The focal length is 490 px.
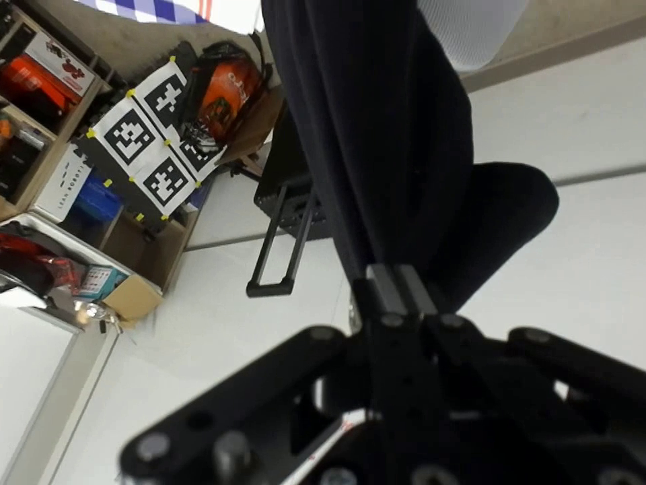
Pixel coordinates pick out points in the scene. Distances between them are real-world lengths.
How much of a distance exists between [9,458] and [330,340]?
8.492 feet

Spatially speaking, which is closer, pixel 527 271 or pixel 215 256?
pixel 527 271

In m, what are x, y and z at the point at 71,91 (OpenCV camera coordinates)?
(-1.002, -0.603, 1.925)

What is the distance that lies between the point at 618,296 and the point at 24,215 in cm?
183.0

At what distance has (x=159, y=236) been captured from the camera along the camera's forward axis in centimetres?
225.3

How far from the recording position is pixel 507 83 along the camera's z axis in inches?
67.46

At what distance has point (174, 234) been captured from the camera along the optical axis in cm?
223.6

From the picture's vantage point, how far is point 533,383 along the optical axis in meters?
0.099

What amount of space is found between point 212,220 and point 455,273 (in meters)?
2.147

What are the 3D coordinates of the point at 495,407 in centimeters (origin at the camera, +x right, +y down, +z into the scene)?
(3.3, 3.1, 9.5)

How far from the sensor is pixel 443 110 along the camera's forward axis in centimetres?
19.9

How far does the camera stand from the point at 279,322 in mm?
1699

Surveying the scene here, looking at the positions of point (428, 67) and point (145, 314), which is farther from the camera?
point (145, 314)

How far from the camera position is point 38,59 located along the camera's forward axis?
6.016 ft

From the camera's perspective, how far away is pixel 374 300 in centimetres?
14.8

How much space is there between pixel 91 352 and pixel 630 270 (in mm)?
2192

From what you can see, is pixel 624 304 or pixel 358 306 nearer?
pixel 358 306

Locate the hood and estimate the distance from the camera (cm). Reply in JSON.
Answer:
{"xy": [365, 128], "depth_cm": 17.8}
